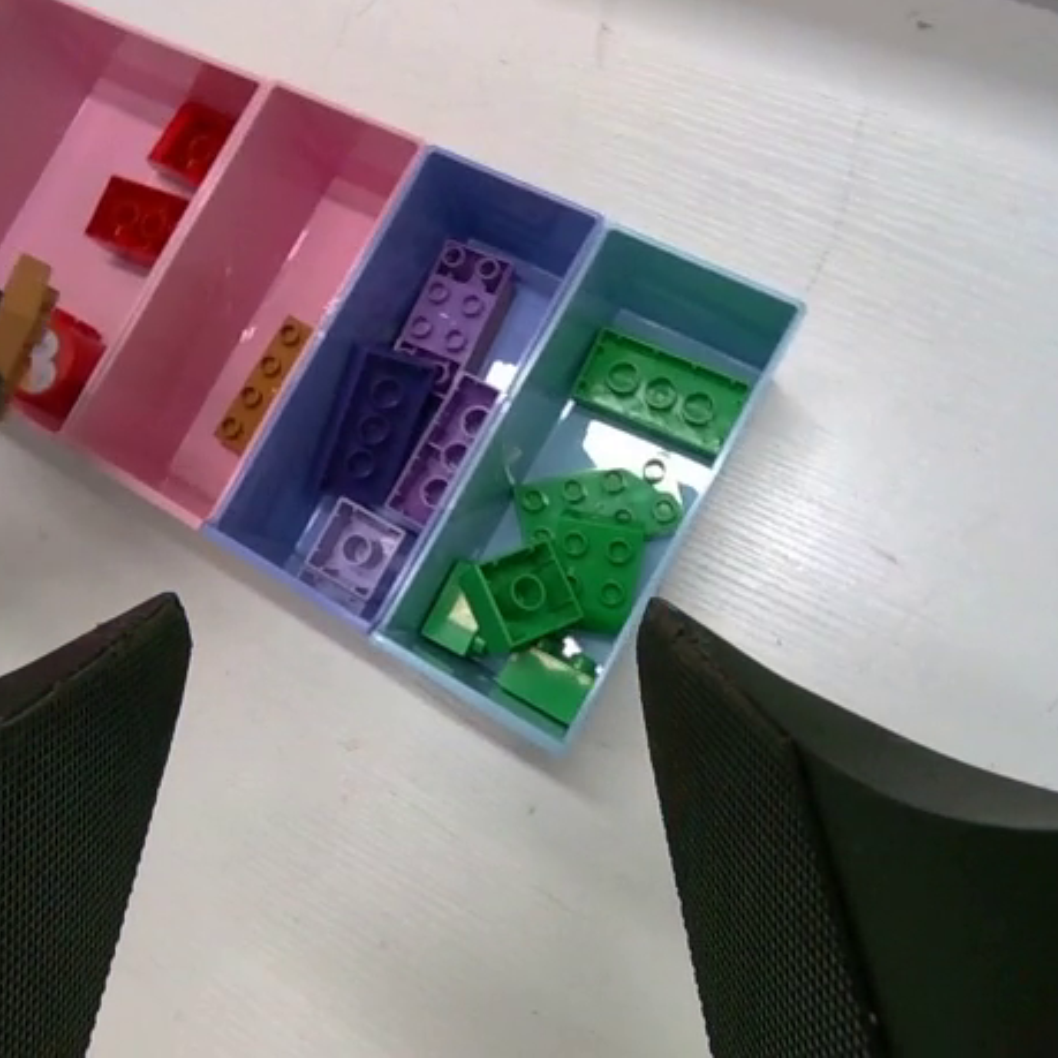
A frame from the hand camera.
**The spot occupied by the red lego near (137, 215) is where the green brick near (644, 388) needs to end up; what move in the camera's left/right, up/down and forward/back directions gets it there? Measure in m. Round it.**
Left by 0.22 m, up by 0.09 m, forward by 0.06 m.

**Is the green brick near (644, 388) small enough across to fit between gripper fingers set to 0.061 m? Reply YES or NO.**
YES.

